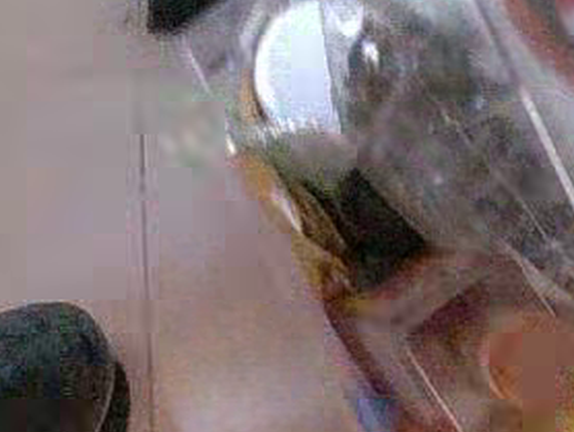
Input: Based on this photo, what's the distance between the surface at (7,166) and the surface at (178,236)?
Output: 5.5 inches
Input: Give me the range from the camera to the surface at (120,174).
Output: 25.7 inches
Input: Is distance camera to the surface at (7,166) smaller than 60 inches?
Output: yes
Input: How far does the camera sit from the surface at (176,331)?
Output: 25.7 inches
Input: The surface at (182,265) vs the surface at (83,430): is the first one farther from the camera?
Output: yes
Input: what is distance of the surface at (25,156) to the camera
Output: 25.3 inches
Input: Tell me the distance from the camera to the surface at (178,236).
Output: 26.0 inches
